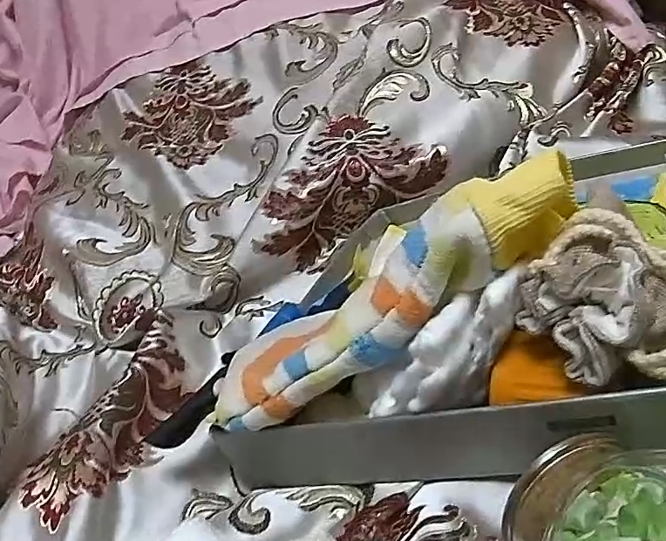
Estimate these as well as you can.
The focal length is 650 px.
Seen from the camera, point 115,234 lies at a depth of twenty-two inches.
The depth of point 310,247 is twenty inches.
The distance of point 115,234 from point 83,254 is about two inches.
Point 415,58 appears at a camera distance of twenty-three inches.
